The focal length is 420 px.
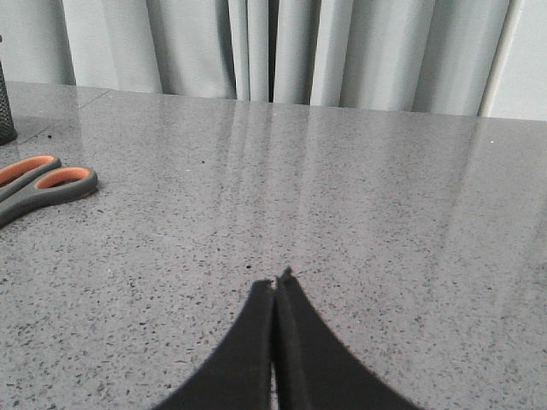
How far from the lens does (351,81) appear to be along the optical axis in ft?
2.162

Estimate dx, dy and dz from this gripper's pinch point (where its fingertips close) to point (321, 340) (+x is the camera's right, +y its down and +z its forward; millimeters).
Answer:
(8, -4, -36)

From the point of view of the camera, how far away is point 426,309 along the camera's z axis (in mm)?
239

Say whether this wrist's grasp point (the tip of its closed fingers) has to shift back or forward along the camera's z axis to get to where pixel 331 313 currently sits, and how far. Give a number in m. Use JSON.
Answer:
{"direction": "forward", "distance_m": 0.114}

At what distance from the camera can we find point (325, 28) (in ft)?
1.994

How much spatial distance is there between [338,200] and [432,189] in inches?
3.93

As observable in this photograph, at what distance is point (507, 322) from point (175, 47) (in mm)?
589

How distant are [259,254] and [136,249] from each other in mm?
80

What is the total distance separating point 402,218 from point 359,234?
0.050 metres

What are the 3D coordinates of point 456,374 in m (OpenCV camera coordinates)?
(0.085, 0.085, 0.200)

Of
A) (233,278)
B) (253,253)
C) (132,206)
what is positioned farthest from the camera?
(132,206)

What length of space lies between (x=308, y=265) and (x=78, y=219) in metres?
0.167

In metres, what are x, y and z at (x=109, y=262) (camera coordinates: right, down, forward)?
(-0.103, 0.041, 0.259)

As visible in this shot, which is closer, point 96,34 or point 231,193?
point 231,193

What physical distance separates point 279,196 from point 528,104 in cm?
50.2

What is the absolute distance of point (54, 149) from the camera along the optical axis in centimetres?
41.7

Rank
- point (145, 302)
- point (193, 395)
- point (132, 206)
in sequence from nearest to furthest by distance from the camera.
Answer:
point (193, 395) → point (145, 302) → point (132, 206)

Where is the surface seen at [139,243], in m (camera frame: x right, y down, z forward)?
(-0.091, 0.031, 0.280)

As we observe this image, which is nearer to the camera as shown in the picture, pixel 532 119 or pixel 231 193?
pixel 231 193

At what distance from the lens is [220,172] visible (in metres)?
0.392

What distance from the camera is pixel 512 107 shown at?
2.136 ft

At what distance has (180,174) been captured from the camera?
38.4cm

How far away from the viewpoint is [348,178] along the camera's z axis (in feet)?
1.311

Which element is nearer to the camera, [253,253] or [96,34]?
[253,253]

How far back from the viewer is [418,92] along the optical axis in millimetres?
660

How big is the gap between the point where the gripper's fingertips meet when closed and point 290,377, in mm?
47

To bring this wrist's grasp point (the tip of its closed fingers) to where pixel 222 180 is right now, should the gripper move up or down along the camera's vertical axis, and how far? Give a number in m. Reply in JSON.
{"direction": "up", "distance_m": 0.046}
